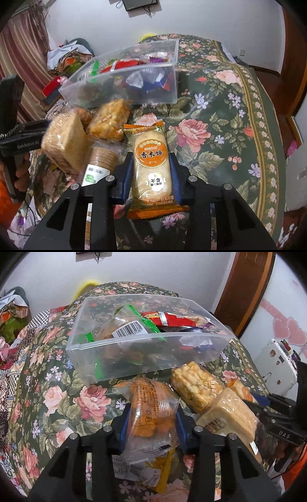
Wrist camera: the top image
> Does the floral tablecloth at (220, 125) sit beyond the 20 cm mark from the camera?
No.
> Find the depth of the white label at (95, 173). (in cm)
About 10.6 cm.
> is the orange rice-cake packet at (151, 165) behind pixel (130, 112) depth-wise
No.
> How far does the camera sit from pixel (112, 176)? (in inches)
About 3.0 in.
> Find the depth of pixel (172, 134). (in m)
About 0.154 m.
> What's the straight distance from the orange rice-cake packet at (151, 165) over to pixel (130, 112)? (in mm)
About 120 mm.
